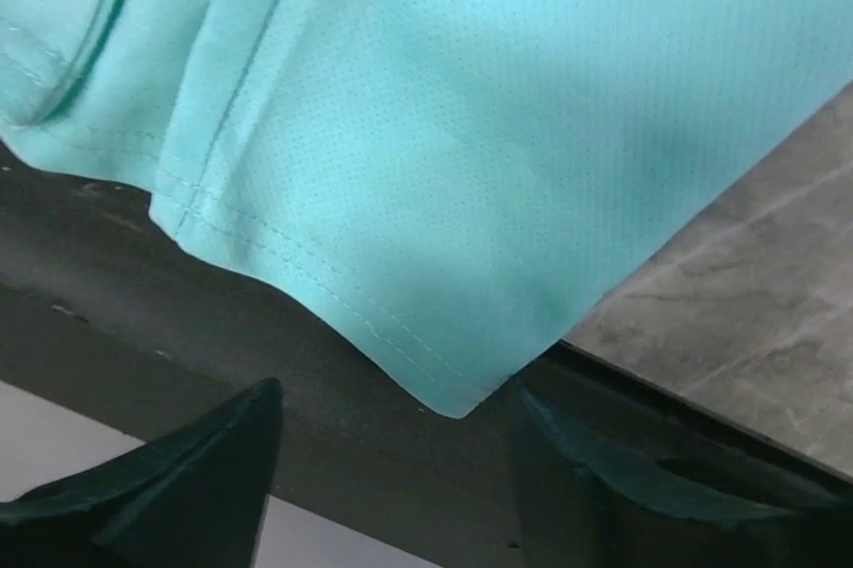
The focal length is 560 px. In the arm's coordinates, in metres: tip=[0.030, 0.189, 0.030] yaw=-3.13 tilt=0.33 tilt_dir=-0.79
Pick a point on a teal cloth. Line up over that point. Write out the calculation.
Teal cloth: at (442, 165)
Spot straight below the gripper: (392, 392)
Offset right in the image ≈ 0.010 m
Offset up in the image ≈ 0.060 m
Image right, in the arm's axes = (cos(yaw), sin(yaw)) = (cos(-3.13), sin(-3.13)) = (-1.000, -0.012)
Image up, in the arm's axes = (-sin(yaw), cos(yaw)) = (0.012, -1.000)
Move = offset right × image right + offset up × image up = 0.010 × (-1.000, -0.012) + 0.060 × (0.012, -1.000) = (-0.009, -0.060) m
Goal = tip + move = (0.030, 0.189) + (-0.009, -0.060) = (0.021, 0.129) m
Length of the move = √((-0.009)² + (-0.060)²) = 0.061 m
Lined up before the move (within 0.02 m)? 0.061 ≥ 0.02, so no
